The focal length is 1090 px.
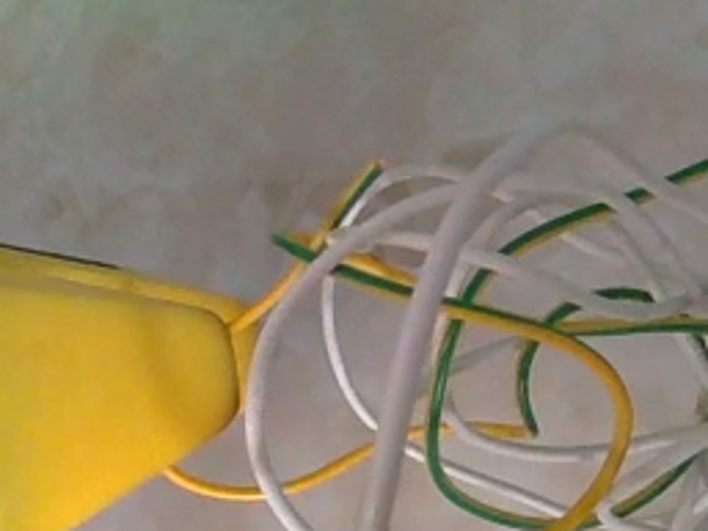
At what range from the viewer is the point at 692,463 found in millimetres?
172

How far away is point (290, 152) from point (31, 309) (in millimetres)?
144

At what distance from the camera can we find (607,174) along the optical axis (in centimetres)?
19.5

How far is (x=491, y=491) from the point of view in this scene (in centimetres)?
20.0

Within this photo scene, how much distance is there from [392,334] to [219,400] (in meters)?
0.093

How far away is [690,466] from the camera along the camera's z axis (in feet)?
0.565

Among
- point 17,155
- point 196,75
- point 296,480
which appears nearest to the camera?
point 296,480

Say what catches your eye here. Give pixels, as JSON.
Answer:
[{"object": "cables", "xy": [637, 381]}]

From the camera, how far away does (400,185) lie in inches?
9.14

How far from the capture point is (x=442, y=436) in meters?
0.210

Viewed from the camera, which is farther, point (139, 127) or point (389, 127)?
point (139, 127)

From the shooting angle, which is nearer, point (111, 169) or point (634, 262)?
point (634, 262)

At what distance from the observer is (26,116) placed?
1.138ft

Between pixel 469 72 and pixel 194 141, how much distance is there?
0.289 feet

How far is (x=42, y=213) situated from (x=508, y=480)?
18.6cm

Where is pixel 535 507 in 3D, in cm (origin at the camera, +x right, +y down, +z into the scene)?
(3.2, 4.2, 19.0)

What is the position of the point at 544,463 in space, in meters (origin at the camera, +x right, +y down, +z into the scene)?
(0.034, 0.035, 0.194)

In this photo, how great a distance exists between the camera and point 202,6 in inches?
11.67
